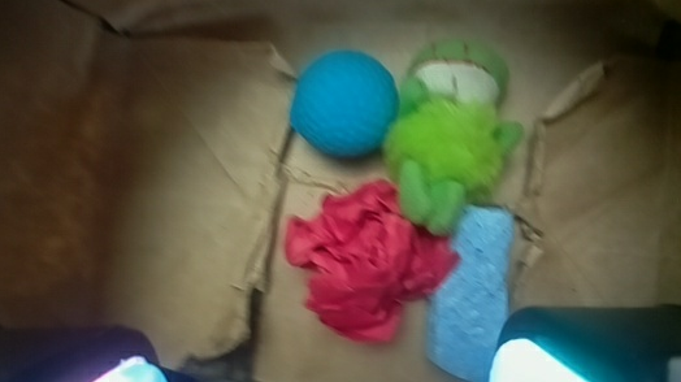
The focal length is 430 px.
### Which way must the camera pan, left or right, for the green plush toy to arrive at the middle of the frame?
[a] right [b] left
a

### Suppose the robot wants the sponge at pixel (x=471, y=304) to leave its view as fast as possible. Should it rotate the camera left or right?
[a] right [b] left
b

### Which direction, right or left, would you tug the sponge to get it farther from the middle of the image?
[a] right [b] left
a

